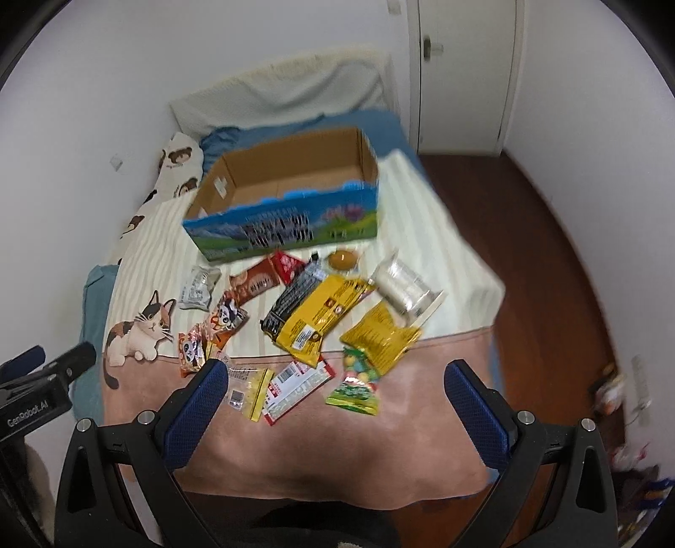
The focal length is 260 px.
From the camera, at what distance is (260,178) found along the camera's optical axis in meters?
0.558

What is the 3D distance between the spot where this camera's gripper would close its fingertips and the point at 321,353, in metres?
0.227

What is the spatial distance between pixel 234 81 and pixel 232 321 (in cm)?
162.9

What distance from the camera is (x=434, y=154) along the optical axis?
1.779 metres

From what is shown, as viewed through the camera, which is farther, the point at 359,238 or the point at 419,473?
the point at 359,238

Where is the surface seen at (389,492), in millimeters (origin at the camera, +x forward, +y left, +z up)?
(277, -78, -292)

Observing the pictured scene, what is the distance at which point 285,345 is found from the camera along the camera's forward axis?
1.089 feet

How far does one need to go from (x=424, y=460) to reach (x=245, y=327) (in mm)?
332

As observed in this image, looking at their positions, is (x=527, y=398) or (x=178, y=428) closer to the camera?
(x=178, y=428)

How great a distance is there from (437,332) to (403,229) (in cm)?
18.1

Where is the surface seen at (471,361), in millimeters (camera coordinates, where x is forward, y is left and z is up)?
(324, -197, -107)

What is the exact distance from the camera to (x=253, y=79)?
46.29 inches

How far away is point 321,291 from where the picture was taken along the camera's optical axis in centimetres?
35.6

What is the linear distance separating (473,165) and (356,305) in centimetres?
194.7

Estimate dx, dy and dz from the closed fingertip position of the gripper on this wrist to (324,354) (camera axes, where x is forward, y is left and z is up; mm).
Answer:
(218, 14, -56)

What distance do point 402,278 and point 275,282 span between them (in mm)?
192

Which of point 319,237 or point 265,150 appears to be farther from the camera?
point 265,150

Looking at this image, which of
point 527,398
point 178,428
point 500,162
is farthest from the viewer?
point 500,162

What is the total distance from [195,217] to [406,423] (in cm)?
45.8

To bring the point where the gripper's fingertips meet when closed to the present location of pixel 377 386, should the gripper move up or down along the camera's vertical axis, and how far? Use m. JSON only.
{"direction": "down", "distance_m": 0.093}

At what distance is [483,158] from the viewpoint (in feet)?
5.605

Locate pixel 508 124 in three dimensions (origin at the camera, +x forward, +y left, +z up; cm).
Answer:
(143.9, -141.2, 131.6)

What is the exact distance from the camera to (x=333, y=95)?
1302 mm

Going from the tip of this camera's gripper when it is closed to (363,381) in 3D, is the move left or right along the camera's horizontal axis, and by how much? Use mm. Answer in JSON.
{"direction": "right", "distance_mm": 37}

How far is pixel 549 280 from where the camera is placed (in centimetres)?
110.8

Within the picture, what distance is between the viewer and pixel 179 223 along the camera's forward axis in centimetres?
54.7

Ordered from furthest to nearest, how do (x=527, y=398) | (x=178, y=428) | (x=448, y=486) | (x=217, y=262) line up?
(x=527, y=398) → (x=217, y=262) → (x=448, y=486) → (x=178, y=428)
